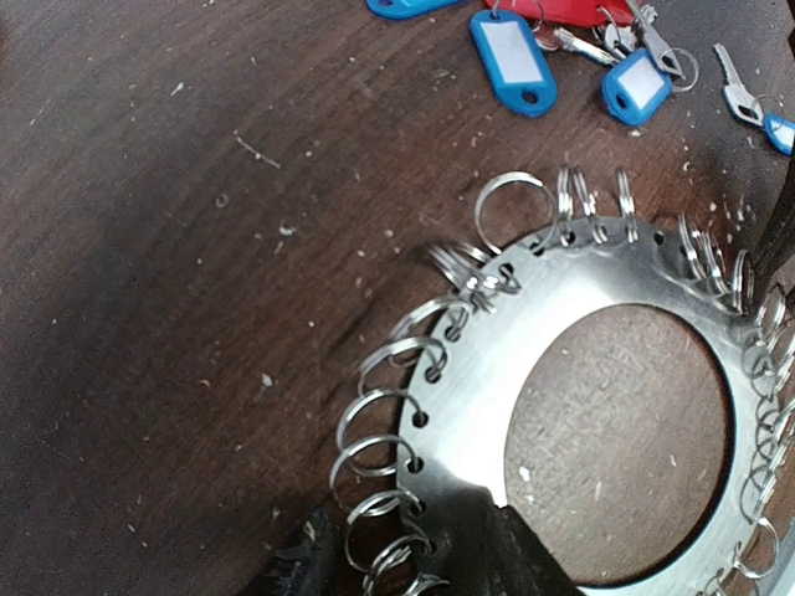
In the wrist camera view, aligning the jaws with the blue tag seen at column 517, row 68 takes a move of 1.3 inches right and 4.3 inches up.
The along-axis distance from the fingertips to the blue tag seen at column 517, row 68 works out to 3.2 inches.
